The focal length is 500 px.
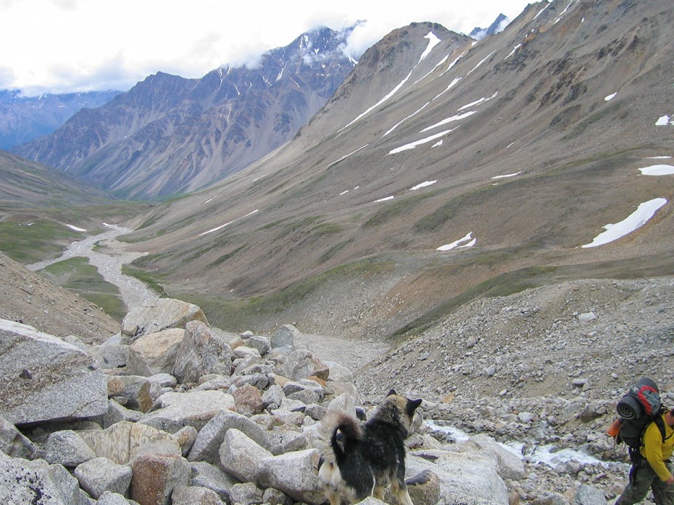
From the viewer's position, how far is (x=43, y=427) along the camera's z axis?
26.7 ft

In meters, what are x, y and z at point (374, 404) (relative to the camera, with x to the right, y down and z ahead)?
(1.26, 5.22, 16.98)

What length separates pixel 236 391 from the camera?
11455mm

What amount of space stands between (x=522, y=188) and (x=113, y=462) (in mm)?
64236

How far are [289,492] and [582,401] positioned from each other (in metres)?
11.0

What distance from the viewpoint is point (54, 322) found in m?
27.0

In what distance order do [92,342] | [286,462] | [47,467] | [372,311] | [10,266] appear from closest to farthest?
1. [47,467]
2. [286,462]
3. [92,342]
4. [10,266]
5. [372,311]

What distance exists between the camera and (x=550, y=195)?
60.0m

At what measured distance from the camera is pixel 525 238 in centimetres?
5449

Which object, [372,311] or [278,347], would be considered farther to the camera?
[372,311]

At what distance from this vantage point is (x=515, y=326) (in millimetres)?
26327

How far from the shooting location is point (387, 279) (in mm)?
50710

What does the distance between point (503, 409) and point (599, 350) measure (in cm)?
552

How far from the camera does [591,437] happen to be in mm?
12918

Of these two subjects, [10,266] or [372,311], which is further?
[372,311]

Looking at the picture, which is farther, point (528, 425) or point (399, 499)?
point (528, 425)

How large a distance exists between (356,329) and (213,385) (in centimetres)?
3405

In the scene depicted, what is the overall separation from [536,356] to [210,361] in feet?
45.1

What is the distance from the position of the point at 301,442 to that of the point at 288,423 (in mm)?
1497

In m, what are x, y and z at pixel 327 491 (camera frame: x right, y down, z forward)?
(-0.14, 3.38, 6.98)

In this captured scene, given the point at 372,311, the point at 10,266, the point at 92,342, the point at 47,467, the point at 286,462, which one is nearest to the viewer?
the point at 47,467

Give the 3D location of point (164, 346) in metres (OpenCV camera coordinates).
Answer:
(-5.20, 2.84, 14.75)

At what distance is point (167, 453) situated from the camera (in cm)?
772
